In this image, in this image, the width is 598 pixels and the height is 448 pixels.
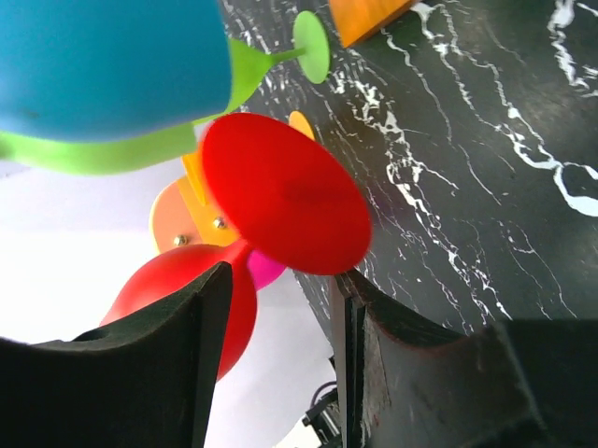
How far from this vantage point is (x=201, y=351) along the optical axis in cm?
9.9

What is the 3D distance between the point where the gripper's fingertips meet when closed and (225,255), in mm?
34

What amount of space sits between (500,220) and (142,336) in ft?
0.89

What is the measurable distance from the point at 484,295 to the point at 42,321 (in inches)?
34.69

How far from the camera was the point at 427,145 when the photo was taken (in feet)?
1.01

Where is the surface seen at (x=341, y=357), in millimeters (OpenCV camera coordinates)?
(14, 42, 119)

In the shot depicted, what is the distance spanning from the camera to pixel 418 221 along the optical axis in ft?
1.19

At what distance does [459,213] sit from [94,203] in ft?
2.85

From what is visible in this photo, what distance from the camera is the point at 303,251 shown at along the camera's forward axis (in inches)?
4.98

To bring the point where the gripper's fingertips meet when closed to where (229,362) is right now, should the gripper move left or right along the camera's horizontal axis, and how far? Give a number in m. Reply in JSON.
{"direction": "left", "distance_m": 0.029}

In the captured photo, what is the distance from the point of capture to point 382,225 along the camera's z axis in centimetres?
42.7

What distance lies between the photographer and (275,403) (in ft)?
2.77

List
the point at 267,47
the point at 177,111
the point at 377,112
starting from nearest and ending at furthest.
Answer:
the point at 177,111 < the point at 377,112 < the point at 267,47

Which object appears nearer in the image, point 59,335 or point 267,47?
point 267,47

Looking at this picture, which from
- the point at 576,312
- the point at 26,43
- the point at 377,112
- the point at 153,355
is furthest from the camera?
the point at 377,112

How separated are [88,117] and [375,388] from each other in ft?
0.48

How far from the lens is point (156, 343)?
68 mm

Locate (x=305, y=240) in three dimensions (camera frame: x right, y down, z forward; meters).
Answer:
(0.002, 0.004, 0.129)

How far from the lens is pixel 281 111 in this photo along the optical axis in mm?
553

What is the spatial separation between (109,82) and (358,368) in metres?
0.14

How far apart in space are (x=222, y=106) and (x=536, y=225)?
0.22 metres

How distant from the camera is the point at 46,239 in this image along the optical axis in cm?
84.8

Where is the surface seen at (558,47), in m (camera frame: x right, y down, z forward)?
(0.136, -0.095, 0.191)

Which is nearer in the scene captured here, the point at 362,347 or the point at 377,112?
the point at 362,347

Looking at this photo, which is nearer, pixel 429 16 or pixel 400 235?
pixel 429 16

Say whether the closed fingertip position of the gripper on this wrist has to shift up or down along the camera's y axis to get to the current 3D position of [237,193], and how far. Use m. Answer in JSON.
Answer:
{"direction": "up", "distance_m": 0.028}

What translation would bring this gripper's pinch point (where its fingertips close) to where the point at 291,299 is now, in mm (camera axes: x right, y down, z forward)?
(-11, 163, 772)
